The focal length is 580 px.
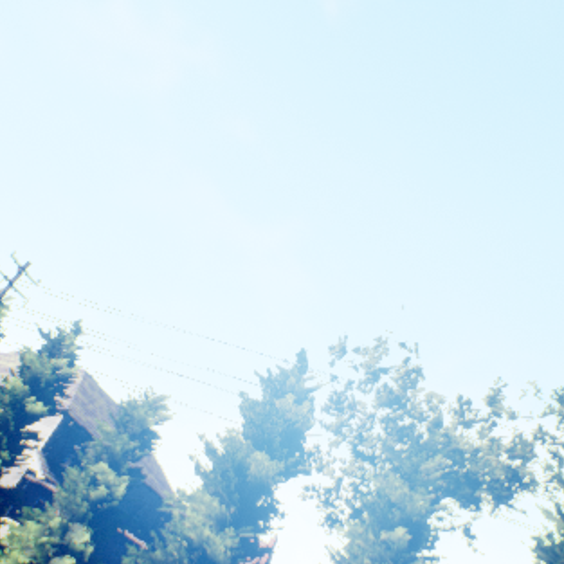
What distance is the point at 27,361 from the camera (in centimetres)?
2479

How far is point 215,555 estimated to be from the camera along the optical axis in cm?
1748

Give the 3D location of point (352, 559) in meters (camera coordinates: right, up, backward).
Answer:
(2.18, -8.66, -16.84)

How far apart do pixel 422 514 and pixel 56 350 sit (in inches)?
694

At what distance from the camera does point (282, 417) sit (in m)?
20.6

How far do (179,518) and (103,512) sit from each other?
3.51 metres

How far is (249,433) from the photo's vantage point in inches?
817

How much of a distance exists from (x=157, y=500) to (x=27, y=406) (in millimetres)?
21443

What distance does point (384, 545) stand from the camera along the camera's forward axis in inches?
675

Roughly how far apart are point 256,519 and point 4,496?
11007mm

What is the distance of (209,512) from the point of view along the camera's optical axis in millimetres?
18697

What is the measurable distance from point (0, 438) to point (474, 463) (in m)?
27.1

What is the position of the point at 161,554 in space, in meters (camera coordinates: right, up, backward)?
(-4.06, -9.24, -18.42)

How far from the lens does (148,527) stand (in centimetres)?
4181

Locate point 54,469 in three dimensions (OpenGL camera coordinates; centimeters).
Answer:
(-1266, -1064, -3125)

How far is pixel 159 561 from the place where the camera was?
61.6ft

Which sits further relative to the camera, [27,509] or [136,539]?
[136,539]

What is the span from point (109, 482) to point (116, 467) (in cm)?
84

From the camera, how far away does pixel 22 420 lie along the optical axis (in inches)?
949

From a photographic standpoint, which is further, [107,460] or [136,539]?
[136,539]
